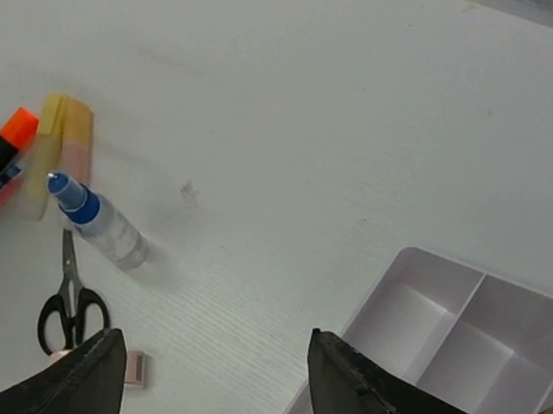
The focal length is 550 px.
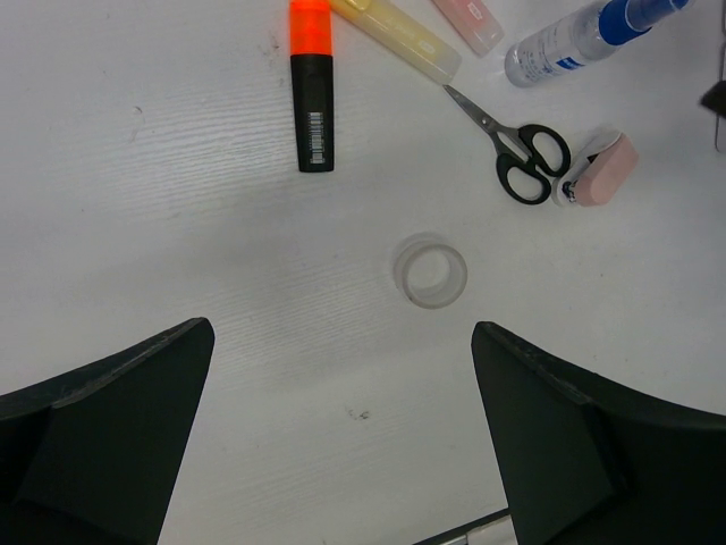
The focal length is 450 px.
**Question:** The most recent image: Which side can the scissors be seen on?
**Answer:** right

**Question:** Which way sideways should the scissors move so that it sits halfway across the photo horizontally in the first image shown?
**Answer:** right

